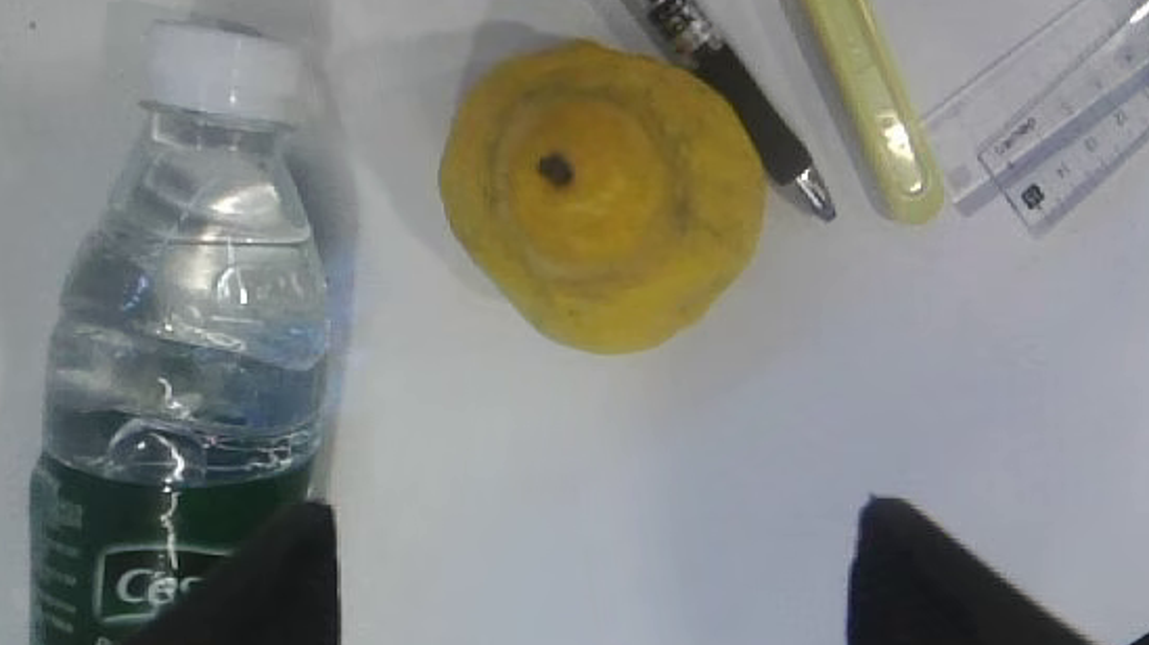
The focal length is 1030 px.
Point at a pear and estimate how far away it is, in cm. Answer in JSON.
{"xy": [601, 191], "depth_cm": 18.3}
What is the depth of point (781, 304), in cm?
28.0
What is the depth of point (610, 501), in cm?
29.0
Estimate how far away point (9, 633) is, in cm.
28.5
